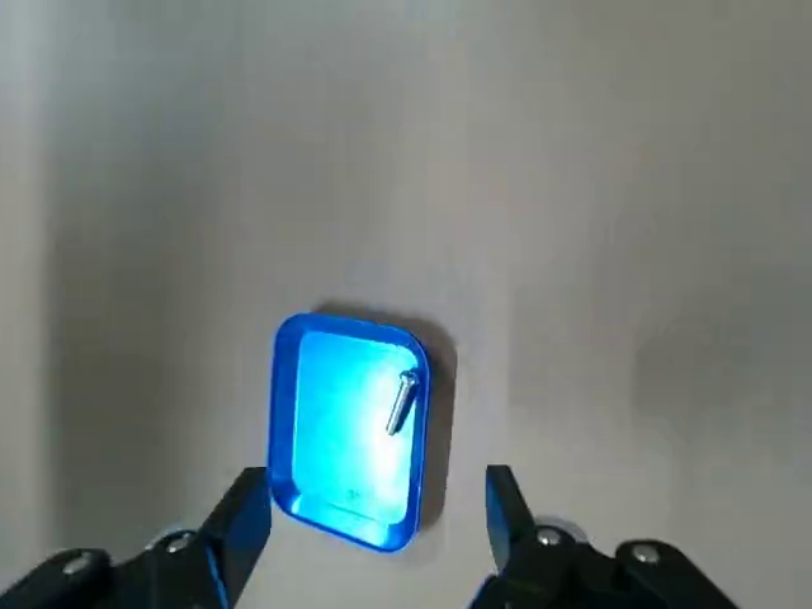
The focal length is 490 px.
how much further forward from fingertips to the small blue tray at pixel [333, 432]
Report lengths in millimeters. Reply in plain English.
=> For the fingertips to be even with the small blue tray at pixel [333, 432], the arm must advance 93 mm.
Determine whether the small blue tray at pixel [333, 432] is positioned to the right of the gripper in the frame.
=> No.
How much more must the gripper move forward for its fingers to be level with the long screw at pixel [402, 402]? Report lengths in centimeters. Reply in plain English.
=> The forward distance from the fingertips along the gripper's axis to the long screw at pixel [402, 402] is 7.2 cm.
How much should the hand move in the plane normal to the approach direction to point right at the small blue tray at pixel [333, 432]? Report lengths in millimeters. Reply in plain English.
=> The in-plane displacement from the gripper axis to the small blue tray at pixel [333, 432] amounts to 30 mm to the left and 20 mm down.
